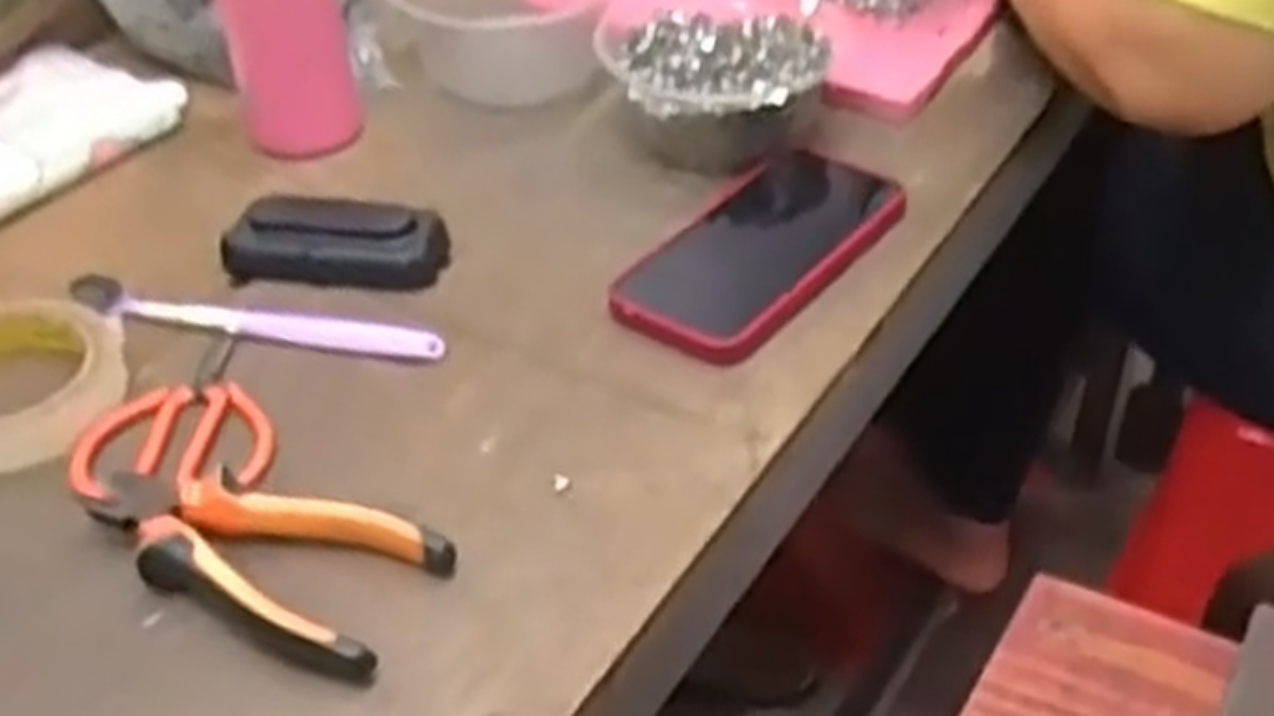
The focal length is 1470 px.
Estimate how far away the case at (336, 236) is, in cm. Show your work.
Opposite edges: (221, 237), (450, 250)
Real span parallel to the image plane ≈ 11.5 cm
Span in the image = √((450 - 221)² + (250 - 237)²) = 229 px
Distance from the camera = focal length · real span / span in the image = 1470 · 11.5 / 229 = 73.8 cm
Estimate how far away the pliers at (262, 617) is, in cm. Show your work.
Opposite edges: (108, 475), (451, 576)
Real span parallel to the image plane ≈ 14.2 cm
Span in the image = √((451 - 108)² + (576 - 475)²) = 358 px
Distance from the camera = focal length · real span / span in the image = 1470 · 14.2 / 358 = 58.3 cm
